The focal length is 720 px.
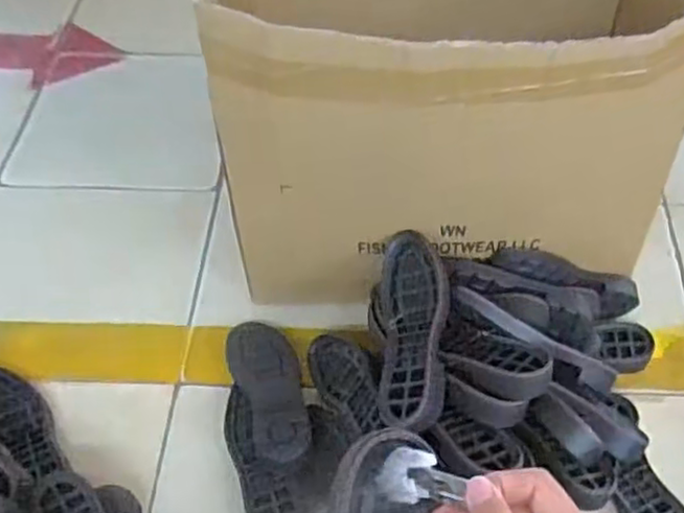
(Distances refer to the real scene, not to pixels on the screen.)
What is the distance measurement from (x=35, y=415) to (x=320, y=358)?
40.3 cm

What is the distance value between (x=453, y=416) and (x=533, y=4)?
2.326 feet

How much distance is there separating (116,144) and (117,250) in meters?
0.247

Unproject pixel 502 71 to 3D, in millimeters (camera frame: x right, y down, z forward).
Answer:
(167, -188, 754)

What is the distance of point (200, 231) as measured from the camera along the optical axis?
126.4 cm

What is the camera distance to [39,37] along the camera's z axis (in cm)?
162.9

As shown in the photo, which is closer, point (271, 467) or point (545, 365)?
point (545, 365)

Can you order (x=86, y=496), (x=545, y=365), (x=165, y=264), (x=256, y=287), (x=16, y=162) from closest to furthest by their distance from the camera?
(x=545, y=365) < (x=86, y=496) < (x=256, y=287) < (x=165, y=264) < (x=16, y=162)

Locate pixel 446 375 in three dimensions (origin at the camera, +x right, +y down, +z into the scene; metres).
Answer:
(0.127, 0.145, 0.856)

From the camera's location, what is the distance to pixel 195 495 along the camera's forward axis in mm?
962

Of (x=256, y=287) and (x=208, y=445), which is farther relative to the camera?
(x=256, y=287)

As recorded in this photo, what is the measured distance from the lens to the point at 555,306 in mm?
978

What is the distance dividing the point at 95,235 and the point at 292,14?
49.7 cm

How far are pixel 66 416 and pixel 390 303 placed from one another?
1.641 feet

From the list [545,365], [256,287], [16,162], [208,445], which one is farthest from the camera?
[16,162]

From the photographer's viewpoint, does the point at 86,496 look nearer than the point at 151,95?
Yes

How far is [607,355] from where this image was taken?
105.3 cm

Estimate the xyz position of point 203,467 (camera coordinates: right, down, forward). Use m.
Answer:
(-0.187, 0.290, 0.986)

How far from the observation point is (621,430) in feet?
2.861

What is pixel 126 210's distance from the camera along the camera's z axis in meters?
1.324

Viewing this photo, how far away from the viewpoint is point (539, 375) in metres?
0.830

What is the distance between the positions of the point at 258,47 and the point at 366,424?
472mm

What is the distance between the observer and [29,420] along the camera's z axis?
103.9cm
